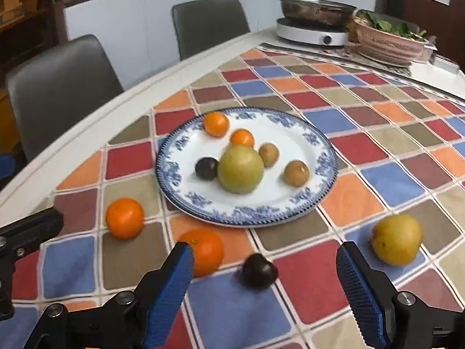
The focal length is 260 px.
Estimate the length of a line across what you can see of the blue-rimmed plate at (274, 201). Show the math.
Physical span ≈ 21.2 cm
Edge pixels: (157, 157), (336, 177)
Span in pixels = √((336 - 157)² + (177 - 157)²) = 180 px
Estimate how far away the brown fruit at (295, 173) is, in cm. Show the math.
Physical span ≈ 2.7 cm
Edge pixels: (289, 184), (303, 163)
Span in pixels = √((303 - 289)² + (184 - 163)²) = 25 px
Depth = focal length × physical span / span in pixels = 260 × 2.7 / 25 = 28.1 cm
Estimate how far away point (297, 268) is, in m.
0.218
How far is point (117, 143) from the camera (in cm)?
34.2
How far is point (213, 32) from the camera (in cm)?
88.0
